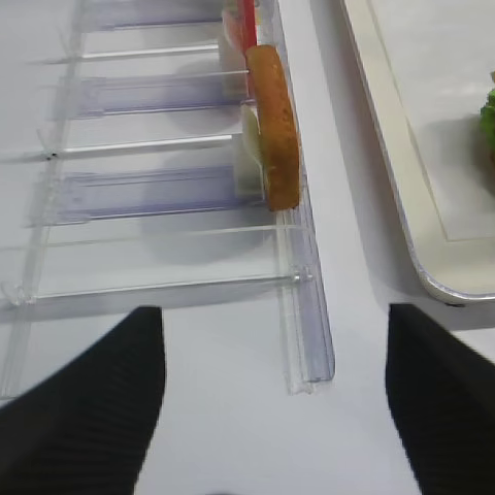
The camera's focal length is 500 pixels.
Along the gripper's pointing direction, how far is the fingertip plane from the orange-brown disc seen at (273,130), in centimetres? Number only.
17.5
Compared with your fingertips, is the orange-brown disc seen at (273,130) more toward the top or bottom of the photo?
top
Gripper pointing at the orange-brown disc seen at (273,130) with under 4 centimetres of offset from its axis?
yes
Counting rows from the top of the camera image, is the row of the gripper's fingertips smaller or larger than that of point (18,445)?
smaller
